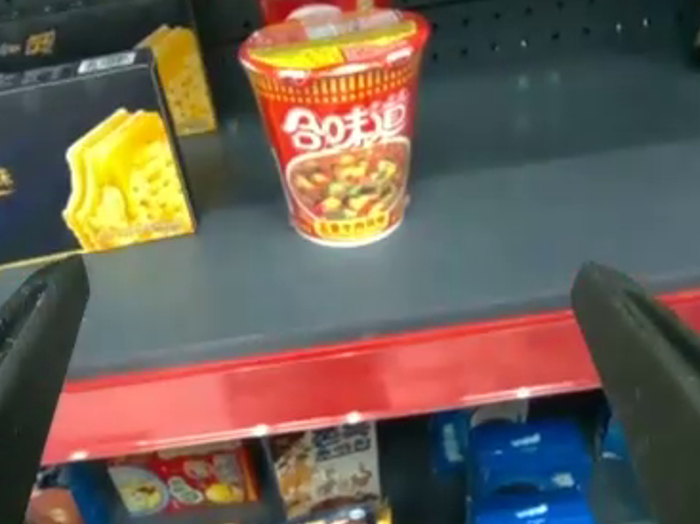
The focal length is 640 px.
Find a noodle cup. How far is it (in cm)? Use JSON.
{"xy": [332, 67], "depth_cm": 27.6}
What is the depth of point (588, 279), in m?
0.12
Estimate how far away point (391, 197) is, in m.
0.34
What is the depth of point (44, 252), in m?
0.37
